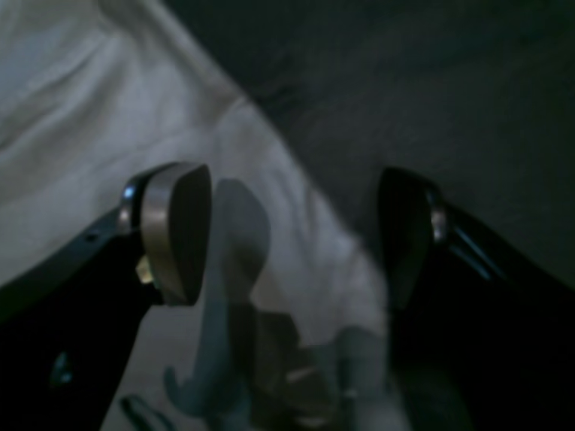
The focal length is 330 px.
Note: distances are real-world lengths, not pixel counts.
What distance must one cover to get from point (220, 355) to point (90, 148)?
109 mm

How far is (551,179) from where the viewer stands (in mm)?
109

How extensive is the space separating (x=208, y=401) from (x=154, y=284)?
80mm

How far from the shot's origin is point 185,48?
0.463 feet

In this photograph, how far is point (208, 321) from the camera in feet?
0.442

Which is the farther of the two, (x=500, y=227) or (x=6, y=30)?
(x=6, y=30)

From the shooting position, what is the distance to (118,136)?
0.482 feet

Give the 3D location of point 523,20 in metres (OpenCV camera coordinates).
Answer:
(0.082, -0.068, 0.113)

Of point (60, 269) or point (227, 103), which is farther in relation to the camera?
point (227, 103)

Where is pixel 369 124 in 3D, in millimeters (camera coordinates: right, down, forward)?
(31, -34, 123)

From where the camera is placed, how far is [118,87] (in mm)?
148

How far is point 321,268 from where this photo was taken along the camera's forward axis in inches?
4.92

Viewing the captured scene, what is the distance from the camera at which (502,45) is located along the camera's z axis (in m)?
0.114

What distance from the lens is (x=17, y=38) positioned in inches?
6.36

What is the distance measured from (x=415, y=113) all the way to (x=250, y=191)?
0.069 m

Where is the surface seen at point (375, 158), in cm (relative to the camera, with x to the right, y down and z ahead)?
(3.3, -2.1, 12.2)

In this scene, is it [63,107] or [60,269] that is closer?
[60,269]

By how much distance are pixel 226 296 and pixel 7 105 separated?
0.477ft

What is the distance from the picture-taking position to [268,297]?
0.129 meters

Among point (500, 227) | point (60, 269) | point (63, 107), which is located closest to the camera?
point (60, 269)

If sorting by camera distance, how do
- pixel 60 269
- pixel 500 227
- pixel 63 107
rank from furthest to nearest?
pixel 63 107 > pixel 500 227 > pixel 60 269

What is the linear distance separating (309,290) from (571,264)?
0.290 feet

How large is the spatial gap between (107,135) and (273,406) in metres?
0.135
